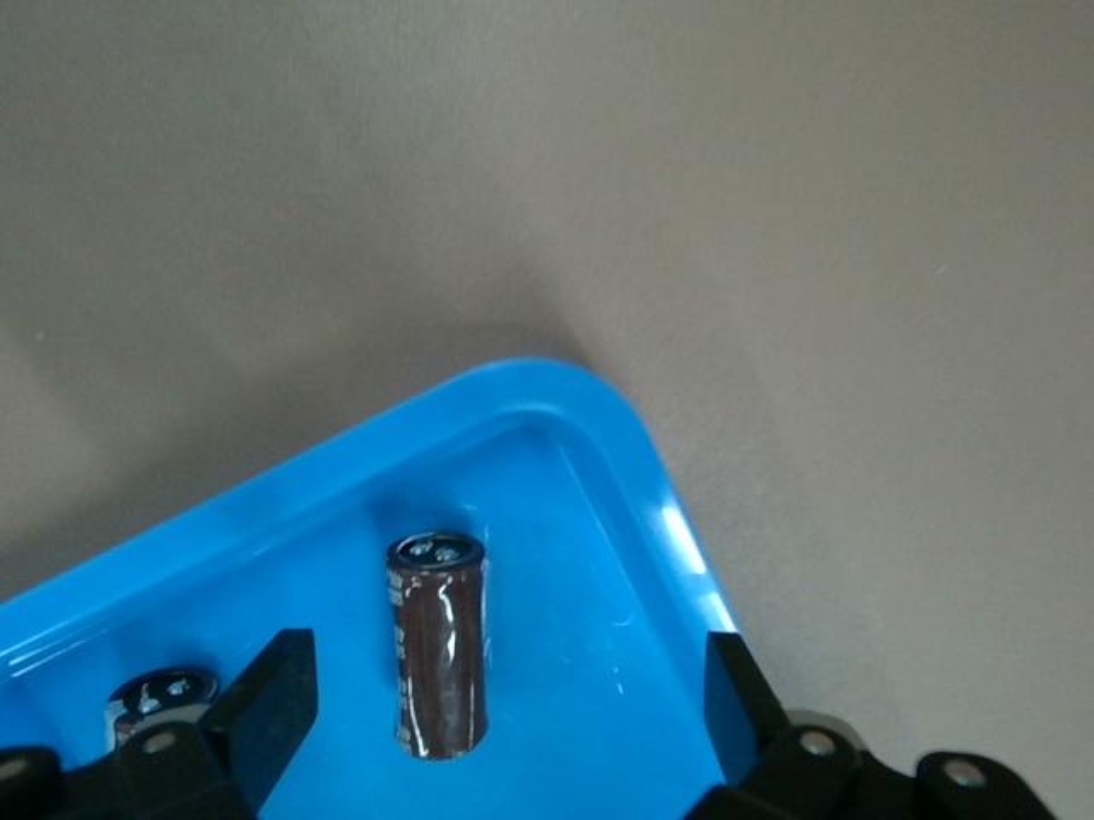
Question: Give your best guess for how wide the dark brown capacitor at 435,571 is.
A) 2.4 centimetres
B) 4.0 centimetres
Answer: A)

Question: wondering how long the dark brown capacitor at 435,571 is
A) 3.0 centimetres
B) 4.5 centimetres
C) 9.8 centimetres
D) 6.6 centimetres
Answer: D)

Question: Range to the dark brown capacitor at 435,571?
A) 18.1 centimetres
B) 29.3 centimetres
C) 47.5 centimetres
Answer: A)

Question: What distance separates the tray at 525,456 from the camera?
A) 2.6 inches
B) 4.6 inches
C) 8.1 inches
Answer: C)

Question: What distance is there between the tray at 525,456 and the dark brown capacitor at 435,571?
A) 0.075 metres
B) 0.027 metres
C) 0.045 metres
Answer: C)

